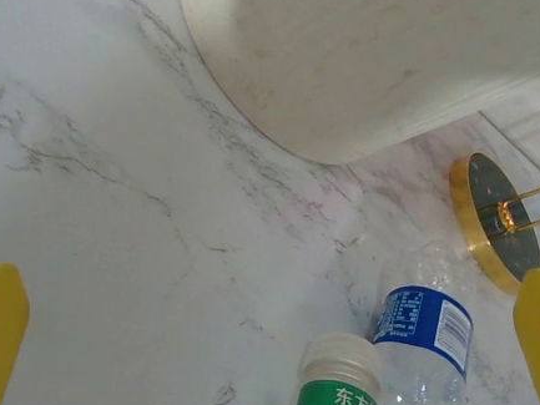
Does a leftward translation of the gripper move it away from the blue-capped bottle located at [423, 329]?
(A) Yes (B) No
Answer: (A)
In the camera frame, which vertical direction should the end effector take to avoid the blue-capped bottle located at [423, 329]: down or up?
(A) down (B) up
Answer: (B)
